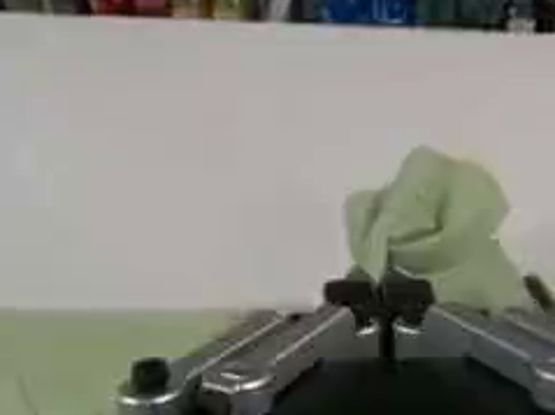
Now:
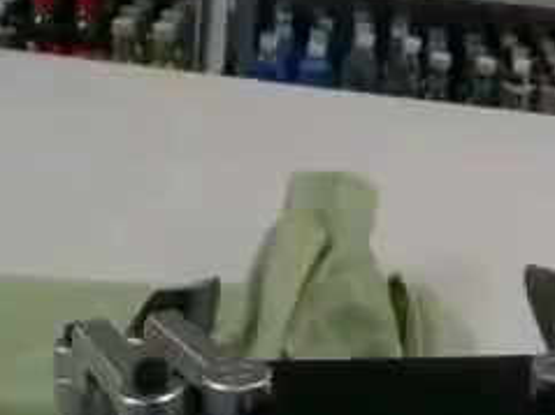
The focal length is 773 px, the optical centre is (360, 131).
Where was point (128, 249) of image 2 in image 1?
[197, 249]
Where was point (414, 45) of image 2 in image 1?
out of view
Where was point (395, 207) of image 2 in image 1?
[509, 170]
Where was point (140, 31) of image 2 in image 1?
out of view
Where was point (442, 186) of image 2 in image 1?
out of view
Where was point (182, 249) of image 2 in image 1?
[260, 245]
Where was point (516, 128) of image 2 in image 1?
out of view
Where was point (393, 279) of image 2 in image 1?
[519, 270]
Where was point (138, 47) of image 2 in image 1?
out of view
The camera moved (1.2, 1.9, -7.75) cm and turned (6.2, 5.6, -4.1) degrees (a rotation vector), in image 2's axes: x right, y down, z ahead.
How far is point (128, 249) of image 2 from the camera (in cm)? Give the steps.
In image 1: (197, 249)
Lens distortion: small
Corrected for the turn = (197, 249) rotated by (-6.2, -5.6, 4.1) degrees = (100, 325)
Parallax in y = 325 - 249 = 76 px
Pixels from centre = 325 - 131 = 194 px
Depth = (focal length * move down - pixels from centre * move ahead) / parallax = (773 * 1.9 - 194 * (-7.75)) / 76 = (1468.7 - (-1503.5)) / 76 = 2972.2 / 76 = 39.1 cm
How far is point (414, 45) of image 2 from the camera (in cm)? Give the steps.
In image 1: out of view, so can't triangulate
Depth ≈ 133.5 cm
